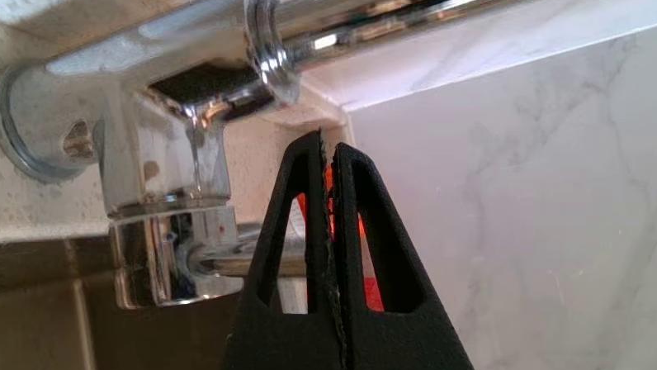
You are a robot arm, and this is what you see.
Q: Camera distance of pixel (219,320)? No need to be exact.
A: 48 centimeters
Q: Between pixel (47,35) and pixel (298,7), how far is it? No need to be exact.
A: 13 centimeters
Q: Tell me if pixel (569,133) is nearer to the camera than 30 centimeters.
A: no
